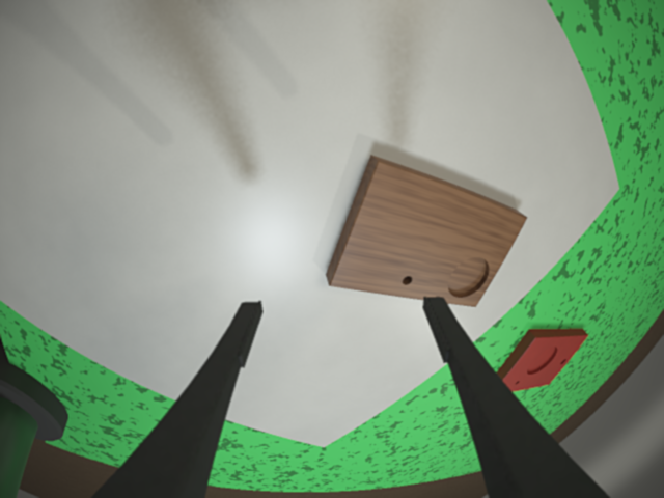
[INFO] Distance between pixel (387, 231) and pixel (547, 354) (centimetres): 22.2
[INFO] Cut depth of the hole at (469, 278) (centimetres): 0.4
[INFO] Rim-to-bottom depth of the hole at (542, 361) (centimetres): 0.4
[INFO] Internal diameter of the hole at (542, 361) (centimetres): 3.5
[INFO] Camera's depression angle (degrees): 58
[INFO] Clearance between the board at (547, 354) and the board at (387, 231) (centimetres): 8.8
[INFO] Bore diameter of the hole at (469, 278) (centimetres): 2.6
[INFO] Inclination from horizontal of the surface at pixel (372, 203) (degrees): 0
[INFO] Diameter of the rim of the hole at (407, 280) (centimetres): 0.5
